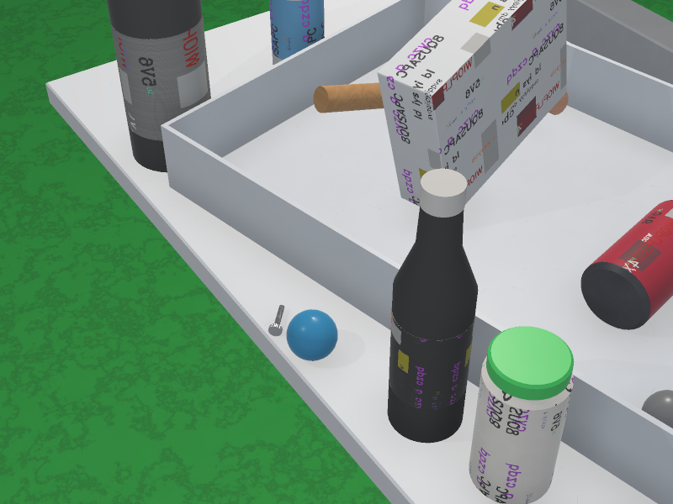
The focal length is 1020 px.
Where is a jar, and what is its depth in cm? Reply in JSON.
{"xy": [521, 414], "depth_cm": 67.0}
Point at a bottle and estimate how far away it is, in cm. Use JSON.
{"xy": [432, 317], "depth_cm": 69.5}
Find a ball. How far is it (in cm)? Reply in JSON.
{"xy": [312, 335], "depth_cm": 82.3}
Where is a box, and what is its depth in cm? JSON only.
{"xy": [473, 87], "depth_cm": 87.7}
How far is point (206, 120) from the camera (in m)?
1.019
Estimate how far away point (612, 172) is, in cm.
103.9
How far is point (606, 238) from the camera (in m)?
0.962
